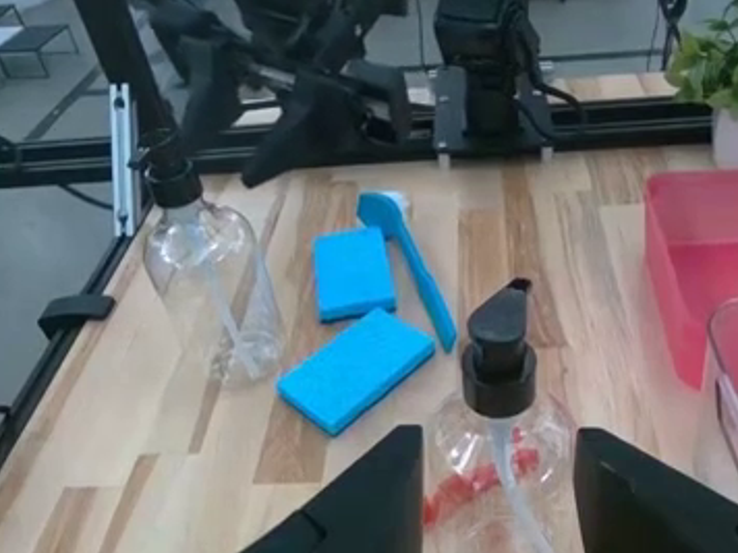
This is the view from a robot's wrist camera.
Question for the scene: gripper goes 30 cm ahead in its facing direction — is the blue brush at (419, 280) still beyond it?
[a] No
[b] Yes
b
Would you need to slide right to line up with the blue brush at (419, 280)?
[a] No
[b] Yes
a
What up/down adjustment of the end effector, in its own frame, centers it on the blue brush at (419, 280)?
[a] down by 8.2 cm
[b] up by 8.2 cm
a
